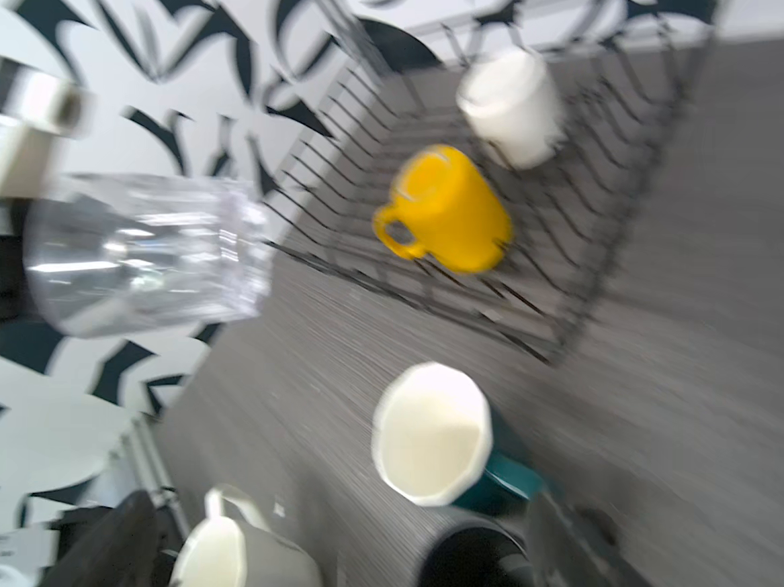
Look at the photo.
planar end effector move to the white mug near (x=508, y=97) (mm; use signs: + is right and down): (147, -21)
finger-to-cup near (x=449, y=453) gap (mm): 252
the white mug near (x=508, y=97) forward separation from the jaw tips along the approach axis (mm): 380
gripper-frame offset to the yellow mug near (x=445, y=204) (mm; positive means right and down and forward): (81, 51, 306)
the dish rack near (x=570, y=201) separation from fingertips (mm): 431
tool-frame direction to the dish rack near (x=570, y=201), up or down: down
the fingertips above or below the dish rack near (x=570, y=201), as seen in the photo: below
